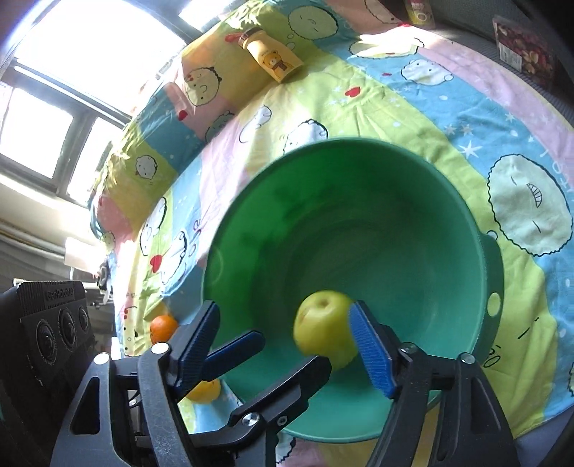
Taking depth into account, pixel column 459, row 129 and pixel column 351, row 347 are 25 cm apart.
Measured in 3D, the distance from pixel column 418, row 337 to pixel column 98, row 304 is 173 cm.
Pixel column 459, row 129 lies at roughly 16 cm from the camera.
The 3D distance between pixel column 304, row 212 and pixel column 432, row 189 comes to 13 cm.
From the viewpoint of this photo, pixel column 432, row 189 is 12 cm away.
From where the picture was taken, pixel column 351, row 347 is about 15 cm away.
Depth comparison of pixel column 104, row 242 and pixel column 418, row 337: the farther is pixel column 104, row 242.
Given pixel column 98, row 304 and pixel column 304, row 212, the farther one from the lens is pixel column 98, row 304.
